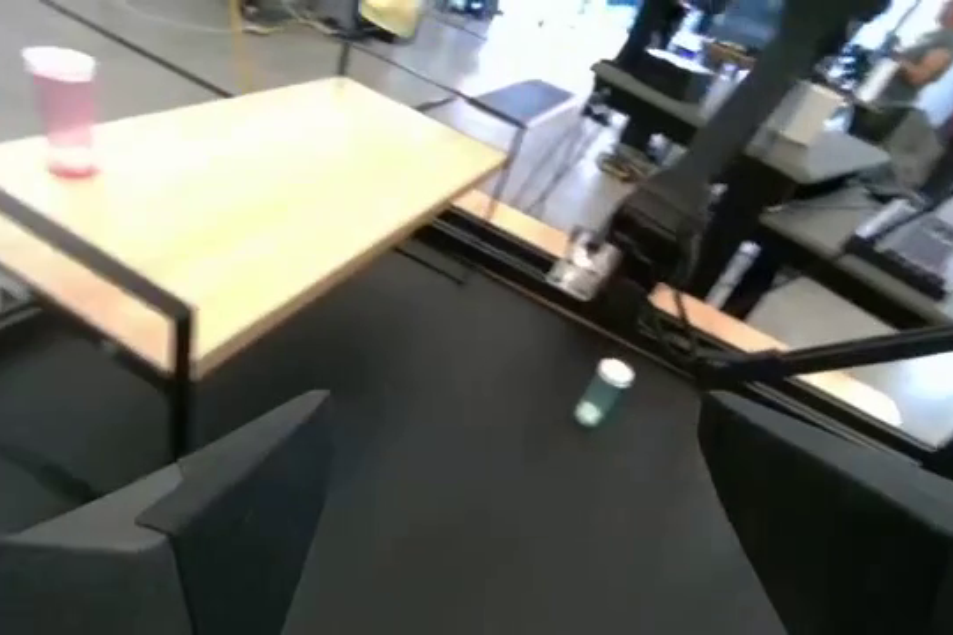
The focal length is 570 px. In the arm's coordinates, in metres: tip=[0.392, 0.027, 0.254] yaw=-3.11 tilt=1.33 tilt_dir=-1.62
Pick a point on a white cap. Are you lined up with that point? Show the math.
White cap: pixel (55, 62)
Going straight down, the gripper lands: below the image
Error right in the image ≈ -0.210 m
Error up in the image ≈ 0.226 m
Image right, in the arm's axes = (cos(yaw), sin(yaw)) = (cos(-3.11), sin(-3.11)) = (-1.000, -0.032)
Image up, in the arm's axes = (-sin(yaw), cos(yaw)) = (0.032, -1.000)
Move = error right × image right + error up × image up = -0.210 × (-1.000, -0.032) + 0.226 × (0.032, -1.000) = (0.217, -0.219) m
Goal = tip + move = (0.392, 0.027) + (0.217, -0.219) = (0.609, -0.192) m
Length of the move = √(0.217² + (-0.219)²) = 0.308 m
Lined up (within 0.02 m)? 0.308 ≥ 0.02, so no
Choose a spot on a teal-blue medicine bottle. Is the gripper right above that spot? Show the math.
Teal-blue medicine bottle: pixel (611, 380)
Going straight down, the gripper lands: below the image
Error right in the image ≈ 0.179 m
Error up in the image ≈ 0.284 m
Image right, in the arm's axes = (cos(yaw), sin(yaw)) = (cos(-3.11), sin(-3.11)) = (-1.000, -0.032)
Image up, in the arm's axes = (-sin(yaw), cos(yaw)) = (0.032, -1.000)
Move = error right × image right + error up × image up = 0.179 × (-1.000, -0.032) + 0.284 × (0.032, -1.000) = (-0.170, -0.290) m
Goal = tip + move = (0.392, 0.027) + (-0.170, -0.290) = (0.222, -0.263) m
Length of the move = √((-0.170)² + (-0.290)²) = 0.336 m
Lined up (within 0.02 m)? 0.336 ≥ 0.02, so no
